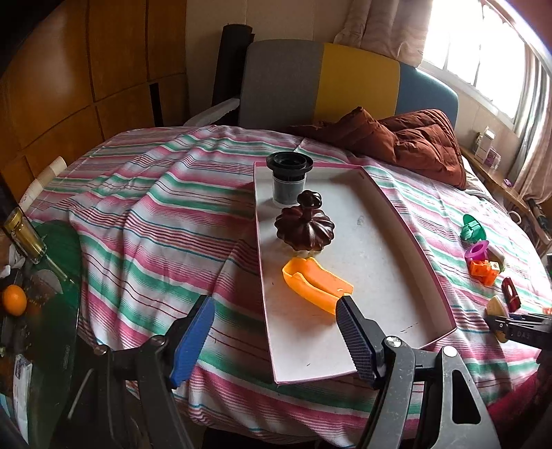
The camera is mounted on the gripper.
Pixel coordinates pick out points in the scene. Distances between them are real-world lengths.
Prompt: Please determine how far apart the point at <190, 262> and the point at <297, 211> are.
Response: ~0.130 meters

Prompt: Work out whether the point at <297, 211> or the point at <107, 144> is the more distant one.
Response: the point at <107, 144>

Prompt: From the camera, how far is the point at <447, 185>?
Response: ~0.427 meters

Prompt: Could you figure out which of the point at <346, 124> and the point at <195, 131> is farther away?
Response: the point at <195, 131>

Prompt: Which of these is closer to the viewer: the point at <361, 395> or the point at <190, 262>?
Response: the point at <361, 395>

